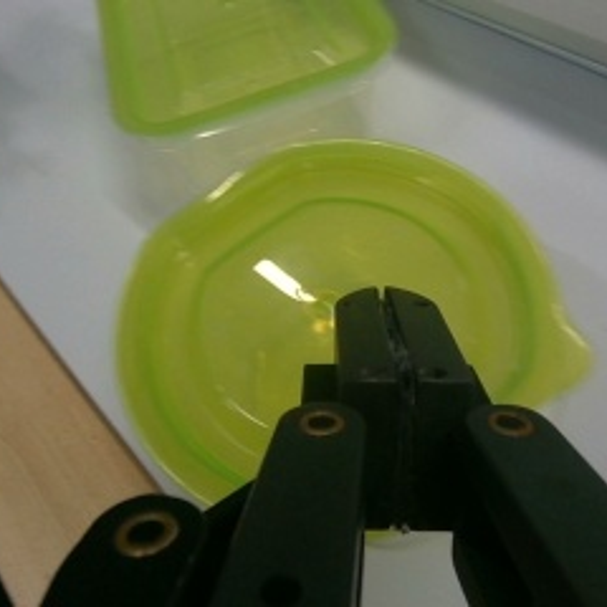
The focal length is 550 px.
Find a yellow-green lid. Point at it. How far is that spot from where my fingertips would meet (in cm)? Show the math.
Where the fingertips would meet: at (378, 335), depth ≈ 11.2 cm
Yellow-green lid: at (350, 216), depth ≈ 15.5 cm
Ahead = object depth - fingertip depth = 15.5 - 11.2 = 4.3 cm
Right of the fingertips ≈ -0.5 cm
Down from the fingertips ≈ -3.1 cm
Straight-line distance = √(ahead² + right² + down²) = √(4.3² + (-0.5)² + (-3.1)²) = 5.3 cm
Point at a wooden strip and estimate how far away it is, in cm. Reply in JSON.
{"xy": [44, 466], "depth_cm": 19.2}
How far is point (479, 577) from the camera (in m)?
0.068
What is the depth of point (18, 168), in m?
0.270
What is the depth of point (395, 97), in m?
0.256
